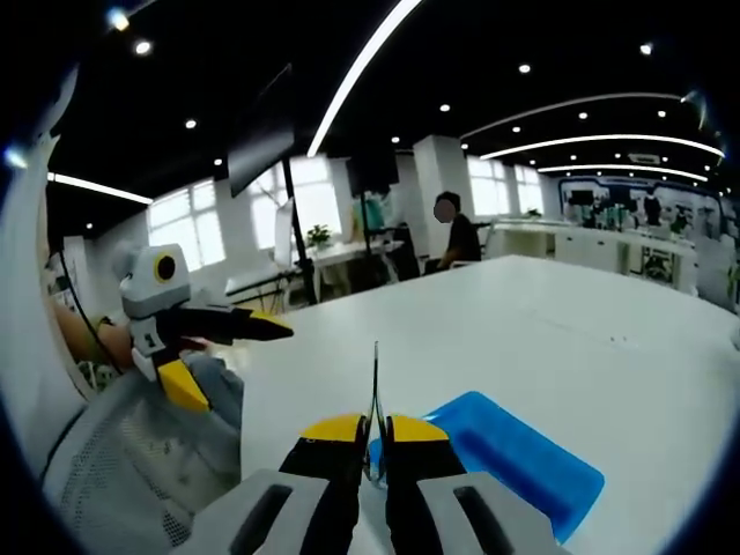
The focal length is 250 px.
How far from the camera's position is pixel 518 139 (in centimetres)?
342.8

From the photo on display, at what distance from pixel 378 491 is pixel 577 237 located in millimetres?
2671

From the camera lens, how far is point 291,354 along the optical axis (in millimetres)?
464

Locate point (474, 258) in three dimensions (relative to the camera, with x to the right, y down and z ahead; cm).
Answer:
(84.5, -32.0, 190.5)

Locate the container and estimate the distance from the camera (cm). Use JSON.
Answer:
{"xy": [513, 464], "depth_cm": 15.6}

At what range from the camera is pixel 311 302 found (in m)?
1.044

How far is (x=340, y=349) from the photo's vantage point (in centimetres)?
45.6

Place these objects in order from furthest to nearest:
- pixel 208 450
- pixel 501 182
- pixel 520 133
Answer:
pixel 501 182 > pixel 520 133 > pixel 208 450

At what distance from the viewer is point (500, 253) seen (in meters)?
2.414

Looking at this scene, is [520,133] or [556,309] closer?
[556,309]

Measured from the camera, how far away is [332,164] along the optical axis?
3.959 metres

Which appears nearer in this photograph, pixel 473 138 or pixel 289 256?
pixel 289 256

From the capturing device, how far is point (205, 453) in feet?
0.610

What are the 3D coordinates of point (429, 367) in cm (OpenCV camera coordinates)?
(8.6, 10.8, 35.8)

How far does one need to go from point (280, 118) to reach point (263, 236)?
3625 mm

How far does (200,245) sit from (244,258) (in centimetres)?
88.7

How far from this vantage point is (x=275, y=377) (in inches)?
15.20

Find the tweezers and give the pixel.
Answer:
[377, 387]

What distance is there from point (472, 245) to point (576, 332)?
1696 mm
